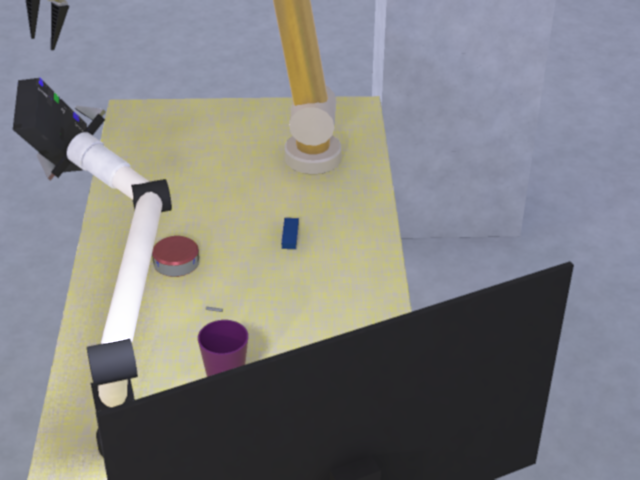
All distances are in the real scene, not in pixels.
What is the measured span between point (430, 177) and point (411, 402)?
2.12m

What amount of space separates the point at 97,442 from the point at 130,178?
1.405 feet

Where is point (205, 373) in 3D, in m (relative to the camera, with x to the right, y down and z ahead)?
(-0.188, 0.219, 1.828)

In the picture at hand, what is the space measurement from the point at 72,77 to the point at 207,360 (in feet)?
9.19

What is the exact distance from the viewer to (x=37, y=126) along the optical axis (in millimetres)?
1814

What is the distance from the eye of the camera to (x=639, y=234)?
355.3 cm

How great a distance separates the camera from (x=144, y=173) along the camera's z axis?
2273mm

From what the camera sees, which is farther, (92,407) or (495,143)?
(495,143)

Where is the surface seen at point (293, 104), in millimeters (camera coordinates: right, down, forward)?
(-53, -272, 2234)

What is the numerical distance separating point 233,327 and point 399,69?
154.2cm

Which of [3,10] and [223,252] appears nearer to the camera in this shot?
[223,252]

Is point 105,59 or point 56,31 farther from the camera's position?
point 105,59

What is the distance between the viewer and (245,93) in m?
4.22

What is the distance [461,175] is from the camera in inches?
133.11

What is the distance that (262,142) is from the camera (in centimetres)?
236.5

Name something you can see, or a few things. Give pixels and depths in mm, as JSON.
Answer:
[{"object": "box", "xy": [45, 120], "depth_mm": 1843}, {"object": "cup", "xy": [223, 342], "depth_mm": 1800}]

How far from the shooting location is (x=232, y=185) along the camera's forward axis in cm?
224.2

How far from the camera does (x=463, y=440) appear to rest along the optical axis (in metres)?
1.40
